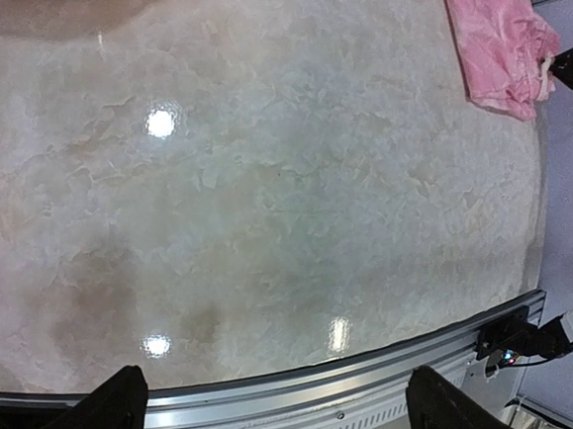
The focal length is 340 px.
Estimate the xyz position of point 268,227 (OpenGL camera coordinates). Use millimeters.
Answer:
(-17, -12, -314)

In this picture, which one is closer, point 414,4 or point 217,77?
point 217,77

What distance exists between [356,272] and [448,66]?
1.033 feet

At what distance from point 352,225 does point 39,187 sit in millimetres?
304

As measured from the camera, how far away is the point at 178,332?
0.285 metres

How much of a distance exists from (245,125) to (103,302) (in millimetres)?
202

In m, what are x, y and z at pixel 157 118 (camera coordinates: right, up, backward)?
(-0.108, 0.081, -0.261)

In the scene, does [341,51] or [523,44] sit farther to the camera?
[523,44]

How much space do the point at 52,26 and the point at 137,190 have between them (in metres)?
0.170

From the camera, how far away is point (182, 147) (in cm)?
27.3

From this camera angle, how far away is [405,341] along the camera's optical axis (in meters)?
0.417

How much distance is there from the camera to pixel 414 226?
1.299 ft

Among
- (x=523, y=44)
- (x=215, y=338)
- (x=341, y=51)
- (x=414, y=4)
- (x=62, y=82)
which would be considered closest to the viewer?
(x=62, y=82)

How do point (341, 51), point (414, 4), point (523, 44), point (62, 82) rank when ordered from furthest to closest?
point (523, 44) → point (414, 4) → point (341, 51) → point (62, 82)

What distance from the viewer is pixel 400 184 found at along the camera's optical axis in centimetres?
38.0

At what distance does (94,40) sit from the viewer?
229mm

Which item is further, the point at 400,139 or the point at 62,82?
the point at 400,139

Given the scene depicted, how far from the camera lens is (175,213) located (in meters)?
0.276

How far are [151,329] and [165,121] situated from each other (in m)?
0.184

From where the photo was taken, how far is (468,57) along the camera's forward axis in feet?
1.392

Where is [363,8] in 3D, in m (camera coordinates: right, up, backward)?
(0.092, 0.242, -0.339)

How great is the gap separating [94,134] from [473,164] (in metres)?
0.479

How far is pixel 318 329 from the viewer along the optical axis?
34.8cm
